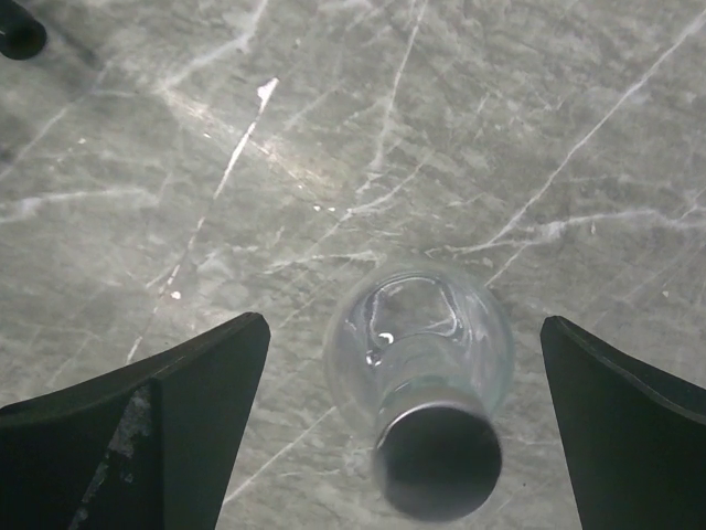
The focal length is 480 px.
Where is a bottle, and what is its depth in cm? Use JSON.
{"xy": [438, 435], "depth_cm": 11.8}
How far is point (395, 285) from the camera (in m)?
0.36
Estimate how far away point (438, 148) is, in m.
0.35
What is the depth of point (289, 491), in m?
0.36
